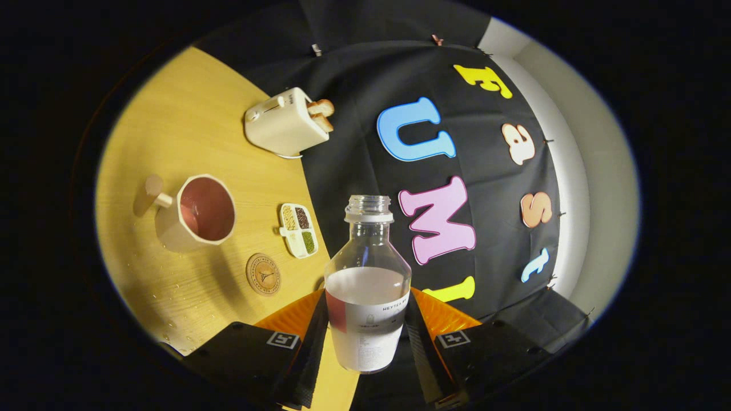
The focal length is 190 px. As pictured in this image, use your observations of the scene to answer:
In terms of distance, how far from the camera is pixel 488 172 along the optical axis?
2.229ft

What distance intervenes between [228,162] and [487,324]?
16.81 inches

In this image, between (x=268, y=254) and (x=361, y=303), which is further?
(x=268, y=254)

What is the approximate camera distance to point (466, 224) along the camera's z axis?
70.7 cm

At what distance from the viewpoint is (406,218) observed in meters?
0.709

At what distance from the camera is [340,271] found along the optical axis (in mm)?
106

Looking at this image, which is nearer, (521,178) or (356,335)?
(356,335)

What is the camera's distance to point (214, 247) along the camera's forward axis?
187mm

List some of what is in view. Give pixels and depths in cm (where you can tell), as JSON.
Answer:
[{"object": "clear glass bottle", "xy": [367, 285]}, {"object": "wooden table", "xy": [183, 131]}, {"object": "cream toaster", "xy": [285, 122], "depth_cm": 32.0}, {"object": "round brown coaster", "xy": [263, 274], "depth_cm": 25.2}, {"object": "cream cup", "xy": [200, 212]}]

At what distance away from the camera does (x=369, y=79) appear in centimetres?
64.3

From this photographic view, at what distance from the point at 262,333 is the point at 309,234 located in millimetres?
393

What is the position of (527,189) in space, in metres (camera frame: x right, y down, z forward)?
(0.787, -0.133, 0.683)

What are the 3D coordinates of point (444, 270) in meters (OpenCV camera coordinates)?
(0.318, 0.284, 0.732)

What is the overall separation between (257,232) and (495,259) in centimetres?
93.8

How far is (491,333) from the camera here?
5.8 cm

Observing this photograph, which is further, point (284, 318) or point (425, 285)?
point (425, 285)

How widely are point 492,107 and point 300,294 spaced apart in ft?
3.732

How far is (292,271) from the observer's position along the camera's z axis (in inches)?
13.23
